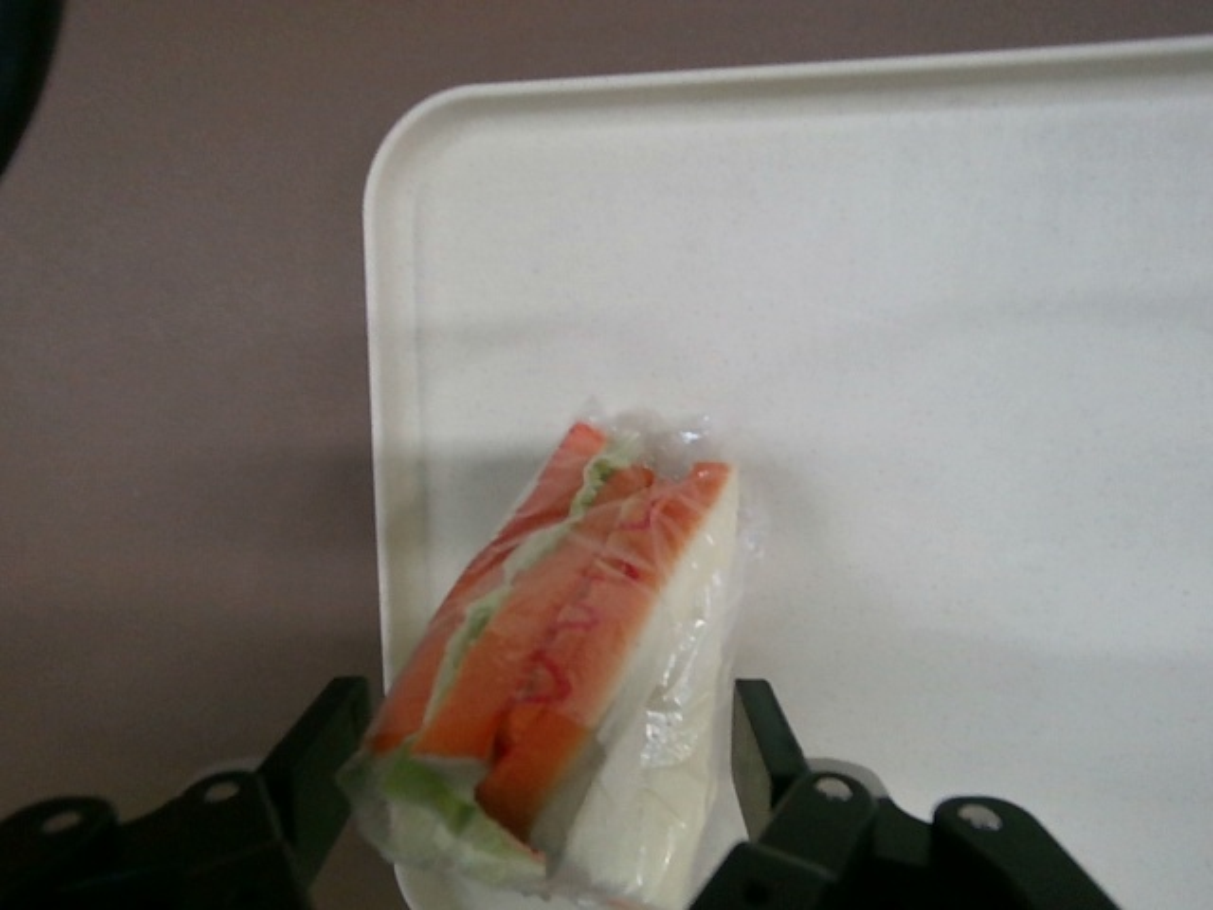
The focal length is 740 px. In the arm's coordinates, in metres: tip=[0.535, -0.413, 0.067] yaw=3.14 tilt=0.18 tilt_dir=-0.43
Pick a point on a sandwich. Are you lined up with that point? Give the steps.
Sandwich: at (571, 655)
Going straight down, the gripper lands at: (557, 700)
Offset right in the picture ≈ 0.009 m
Offset up in the picture ≈ 0.020 m
Picture right, in the arm's axes = (cos(yaw), sin(yaw)) = (cos(3.14), sin(3.14)) = (-1.000, 0.002)
Picture up, in the arm's axes = (-sin(yaw), cos(yaw)) = (-0.002, -1.000)
Move = offset right * picture right + offset up * picture up = 0.009 * (-1.000, 0.002) + 0.020 * (-0.002, -1.000) = (-0.009, -0.020) m
New position = tip + move = (0.535, -0.413) + (-0.009, -0.020) = (0.526, -0.433) m
Length of the move = sqrt((-0.009)^2 + (-0.020)^2) = 0.022 m
Lined up (within 0.02 m)? 0.022 >= 0.02, so no
